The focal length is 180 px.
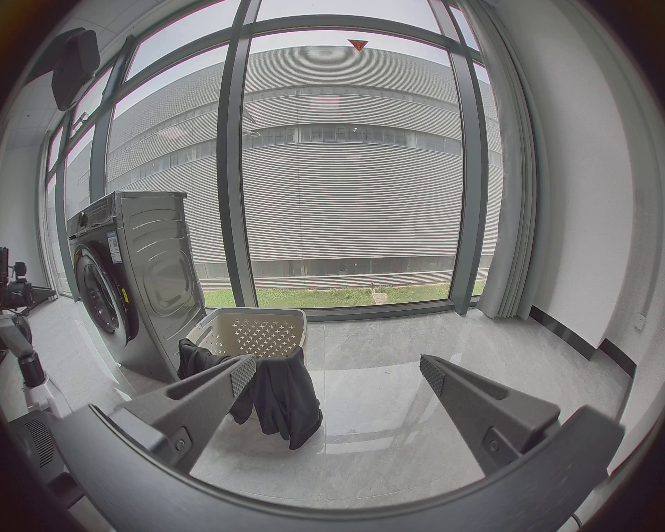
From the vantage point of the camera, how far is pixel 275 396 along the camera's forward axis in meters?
0.393

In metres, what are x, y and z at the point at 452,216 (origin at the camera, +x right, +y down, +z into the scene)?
(0.811, -0.332, 1.053)

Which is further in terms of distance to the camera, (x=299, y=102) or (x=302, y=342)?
(x=299, y=102)

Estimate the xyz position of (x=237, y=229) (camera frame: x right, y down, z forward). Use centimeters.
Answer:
(-52.8, -20.3, 92.3)

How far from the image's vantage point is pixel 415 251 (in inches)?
43.76

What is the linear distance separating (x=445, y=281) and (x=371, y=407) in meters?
1.020

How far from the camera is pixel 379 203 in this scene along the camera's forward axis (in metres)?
1.008

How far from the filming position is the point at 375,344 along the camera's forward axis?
0.915 meters

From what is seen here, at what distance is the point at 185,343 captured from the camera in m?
0.408

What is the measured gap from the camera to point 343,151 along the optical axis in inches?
35.67

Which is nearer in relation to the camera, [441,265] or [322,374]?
[322,374]

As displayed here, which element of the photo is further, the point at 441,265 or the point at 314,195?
the point at 441,265

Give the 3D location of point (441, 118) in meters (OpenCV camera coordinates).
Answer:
(0.700, -0.953, 0.844)

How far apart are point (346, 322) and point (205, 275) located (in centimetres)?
100.7

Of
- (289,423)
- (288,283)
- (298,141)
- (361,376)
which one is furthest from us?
(288,283)

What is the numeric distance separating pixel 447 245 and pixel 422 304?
17.91 inches

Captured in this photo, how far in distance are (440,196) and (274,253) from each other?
1.110 metres

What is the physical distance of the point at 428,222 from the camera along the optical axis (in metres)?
1.059

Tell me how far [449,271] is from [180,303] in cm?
163.5

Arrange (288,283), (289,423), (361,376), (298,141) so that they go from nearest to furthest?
(289,423), (361,376), (298,141), (288,283)

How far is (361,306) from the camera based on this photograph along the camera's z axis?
1206mm

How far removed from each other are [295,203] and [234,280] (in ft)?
1.839

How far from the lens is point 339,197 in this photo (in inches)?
38.87
